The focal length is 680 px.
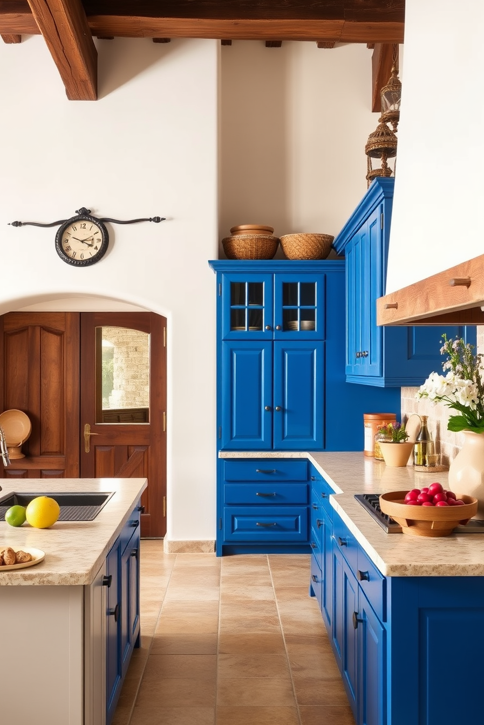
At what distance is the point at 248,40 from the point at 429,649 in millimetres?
5204

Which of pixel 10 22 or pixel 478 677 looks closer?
pixel 478 677

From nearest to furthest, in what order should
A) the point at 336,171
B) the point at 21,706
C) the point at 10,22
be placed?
the point at 21,706 < the point at 10,22 < the point at 336,171

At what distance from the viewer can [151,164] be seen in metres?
5.27

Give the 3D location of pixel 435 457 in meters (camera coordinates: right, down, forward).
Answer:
(1.01, 0.50, 3.55)

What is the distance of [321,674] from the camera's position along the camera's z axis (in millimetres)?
3271

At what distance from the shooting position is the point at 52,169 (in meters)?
5.24

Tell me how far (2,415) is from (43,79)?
2762 mm

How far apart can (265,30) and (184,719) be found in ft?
14.2

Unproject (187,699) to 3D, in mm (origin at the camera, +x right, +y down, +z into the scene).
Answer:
(-243, 1501, 3043)

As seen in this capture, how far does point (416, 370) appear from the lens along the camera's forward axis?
3.74 metres

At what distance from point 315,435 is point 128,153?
2.63 metres

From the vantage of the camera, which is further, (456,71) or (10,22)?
(10,22)

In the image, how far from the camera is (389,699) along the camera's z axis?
1990 millimetres

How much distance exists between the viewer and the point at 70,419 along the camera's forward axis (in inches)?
230

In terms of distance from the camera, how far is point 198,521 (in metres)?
5.32

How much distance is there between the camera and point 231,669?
3.33m

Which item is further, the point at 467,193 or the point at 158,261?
the point at 158,261

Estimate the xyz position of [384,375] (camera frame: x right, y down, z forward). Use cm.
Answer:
(80, 7, 378)

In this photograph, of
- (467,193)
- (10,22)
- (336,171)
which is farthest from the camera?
(336,171)

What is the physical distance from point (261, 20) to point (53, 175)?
6.38 feet

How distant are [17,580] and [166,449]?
12.5 ft

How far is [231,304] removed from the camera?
17.0 ft
